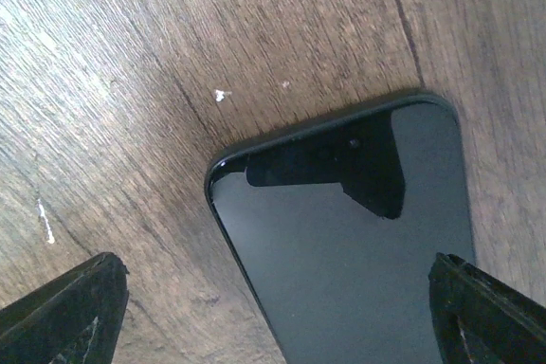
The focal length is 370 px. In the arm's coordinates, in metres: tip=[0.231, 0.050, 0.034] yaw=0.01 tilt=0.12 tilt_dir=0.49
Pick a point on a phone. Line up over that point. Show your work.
Phone: pixel (337, 208)
Going straight down, the gripper lands at: (272, 239)
Offset right in the image ≈ 0.019 m
Offset up in the image ≈ 0.010 m
Image right, in the arm's axes = (cos(yaw), sin(yaw)) = (cos(0.01), sin(0.01)) = (1.000, 0.010)
Image up, in the arm's axes = (-sin(yaw), cos(yaw)) = (-0.010, 1.000)
Move = offset right × image right + offset up × image up = 0.019 × (1.000, 0.010) + 0.010 × (-0.010, 1.000) = (0.019, 0.010) m
Target = tip + move = (0.231, 0.050) + (0.019, 0.010) = (0.250, 0.060) m
Length of the move = √(0.019² + 0.010²) = 0.021 m
Already lined up (within 0.02 m)? 0.021 ≥ 0.02, so no
